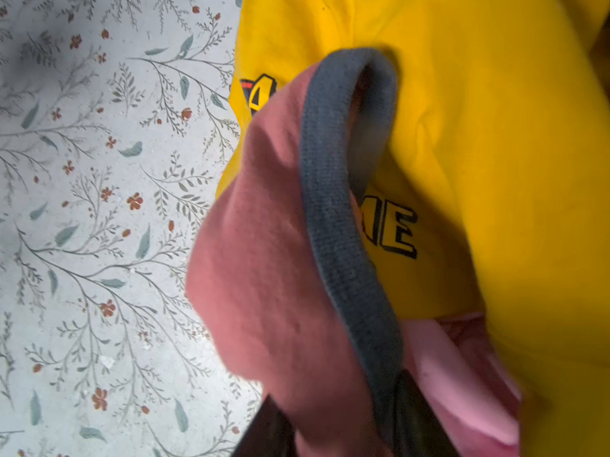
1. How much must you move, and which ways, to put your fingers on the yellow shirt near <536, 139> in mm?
right by 54 mm, up by 68 mm, forward by 20 mm
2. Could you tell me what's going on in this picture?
A piece of pink cloth with a grey-blue edge is bunched up close to the camera, with dark gripper tips at the bottom of the view. Behind it lies a bright yellow garment with dark lettering, along with some lighter pink fabric. They are on a pale surface printed with leaves and small flowers.
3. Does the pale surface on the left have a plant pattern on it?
Yes, it does.
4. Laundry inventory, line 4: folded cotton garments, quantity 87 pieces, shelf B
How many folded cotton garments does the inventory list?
87 pieces
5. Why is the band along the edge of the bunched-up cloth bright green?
It isn't green; it's grey-blue.
